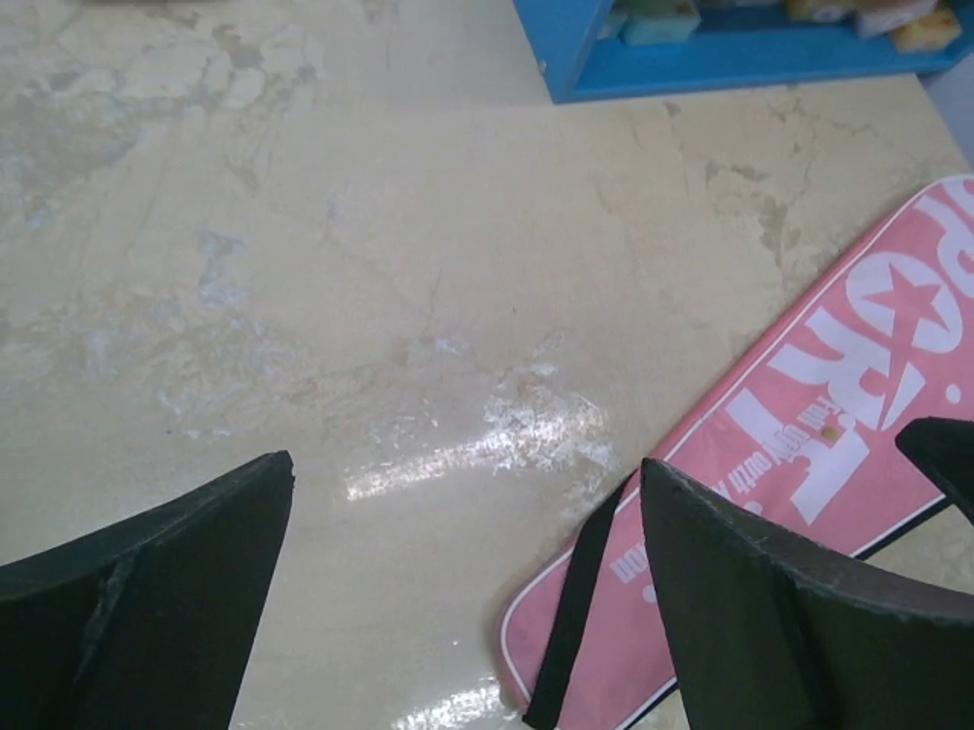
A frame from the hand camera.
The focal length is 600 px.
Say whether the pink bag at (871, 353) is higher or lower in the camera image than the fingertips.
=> higher
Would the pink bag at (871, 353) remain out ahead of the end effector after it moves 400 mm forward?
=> no
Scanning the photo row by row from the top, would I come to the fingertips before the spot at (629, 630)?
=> yes
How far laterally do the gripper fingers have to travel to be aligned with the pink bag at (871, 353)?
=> right 311 mm
